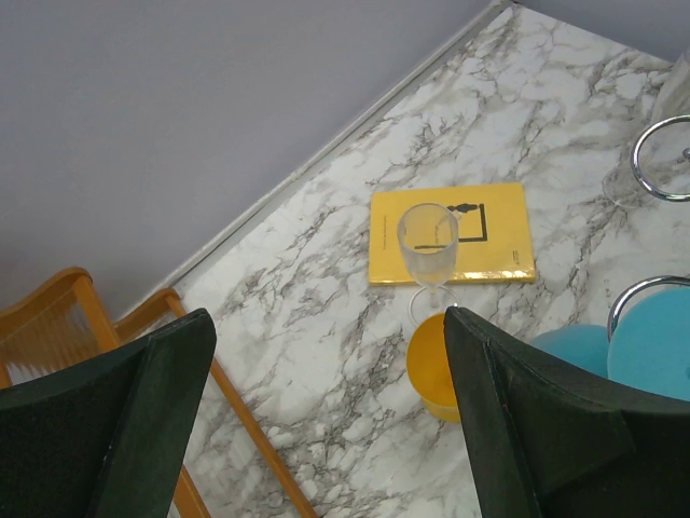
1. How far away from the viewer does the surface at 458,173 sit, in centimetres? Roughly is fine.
64 centimetres
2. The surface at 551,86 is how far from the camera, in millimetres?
676 millimetres
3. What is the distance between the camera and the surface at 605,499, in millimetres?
63 millimetres
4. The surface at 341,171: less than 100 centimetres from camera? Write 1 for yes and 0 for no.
1
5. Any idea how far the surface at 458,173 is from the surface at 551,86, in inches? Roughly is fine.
9 inches
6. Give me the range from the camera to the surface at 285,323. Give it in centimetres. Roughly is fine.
59 centimetres
